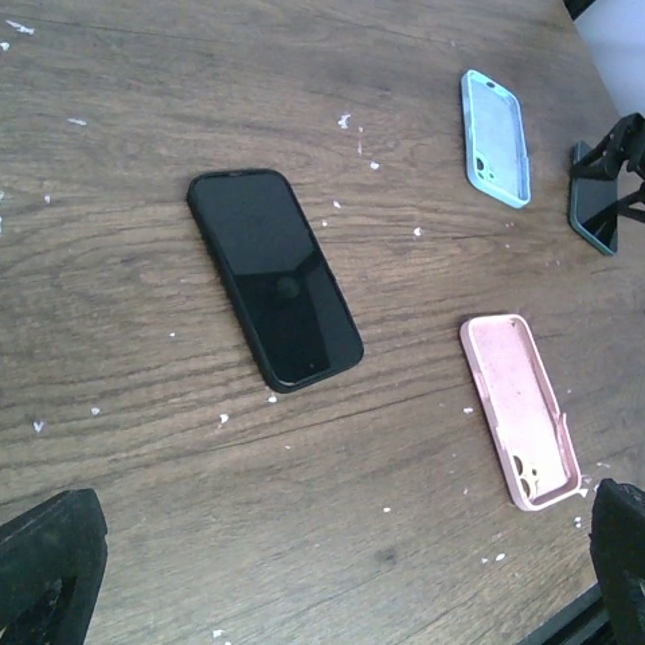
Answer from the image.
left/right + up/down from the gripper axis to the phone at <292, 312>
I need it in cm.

To center the phone at <292, 312> on the tool axis, the gripper moves 3.4 centimetres left and 6.3 centimetres down.

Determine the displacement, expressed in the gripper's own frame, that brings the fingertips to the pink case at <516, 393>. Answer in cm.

In gripper coordinates, the offset from the fingertips to the pink case at <516, 393> is 14.1 centimetres right, 15.9 centimetres down and 29.7 centimetres forward.

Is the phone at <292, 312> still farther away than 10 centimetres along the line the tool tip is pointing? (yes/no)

Yes

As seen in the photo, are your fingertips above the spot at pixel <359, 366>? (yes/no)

No.

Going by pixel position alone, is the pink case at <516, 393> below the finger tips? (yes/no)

No.

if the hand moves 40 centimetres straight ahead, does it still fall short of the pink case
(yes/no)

No

